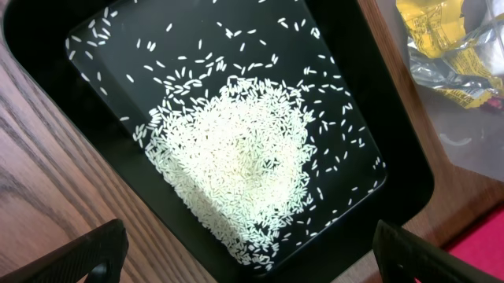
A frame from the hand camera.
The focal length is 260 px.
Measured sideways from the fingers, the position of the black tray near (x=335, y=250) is 0.073 meters right.
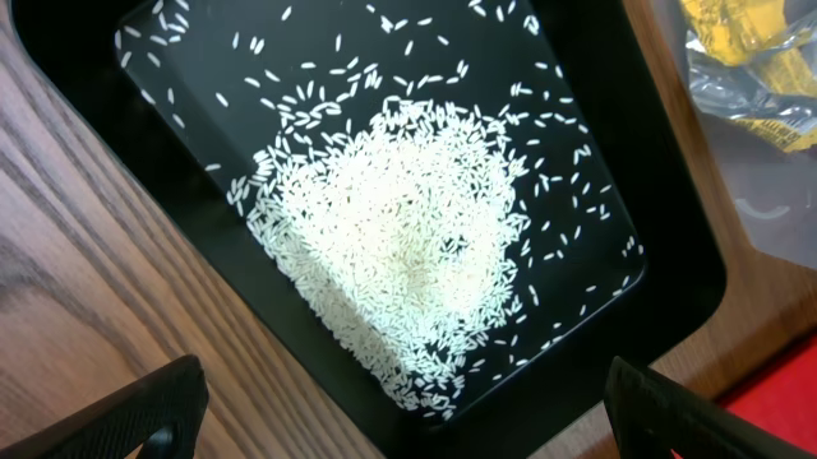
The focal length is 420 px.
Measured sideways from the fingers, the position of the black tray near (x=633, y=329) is 0.123 meters right.
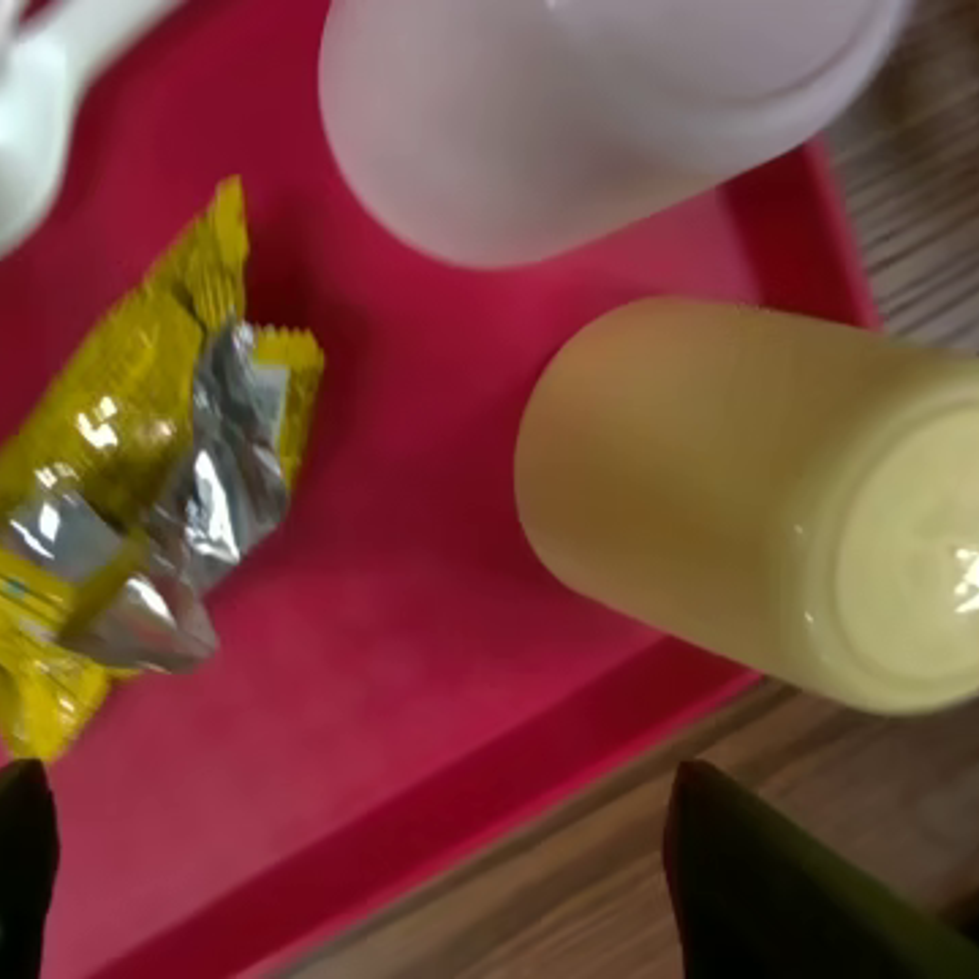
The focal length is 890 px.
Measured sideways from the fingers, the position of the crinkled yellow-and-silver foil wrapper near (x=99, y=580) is 0.043 meters left.
